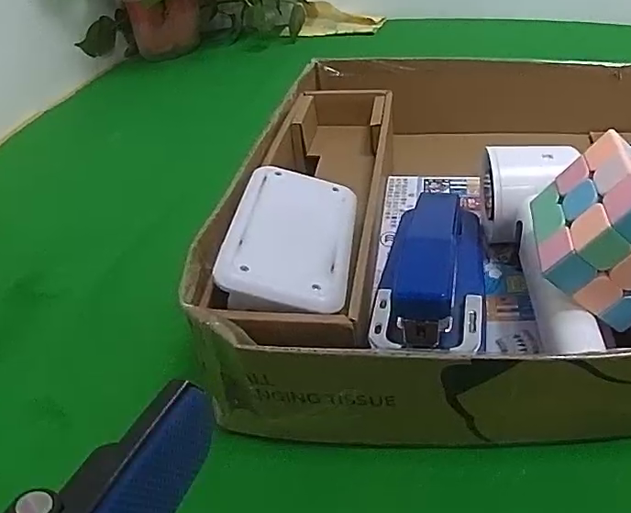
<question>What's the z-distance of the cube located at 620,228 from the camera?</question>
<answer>It's 19.9 centimetres away.</answer>
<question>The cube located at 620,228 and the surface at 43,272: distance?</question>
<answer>About 42.7 centimetres.</answer>
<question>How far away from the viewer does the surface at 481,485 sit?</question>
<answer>I'd estimate 24.4 centimetres.</answer>
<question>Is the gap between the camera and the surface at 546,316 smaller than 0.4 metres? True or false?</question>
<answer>true</answer>
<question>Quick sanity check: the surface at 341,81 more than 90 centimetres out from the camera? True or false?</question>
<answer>false</answer>
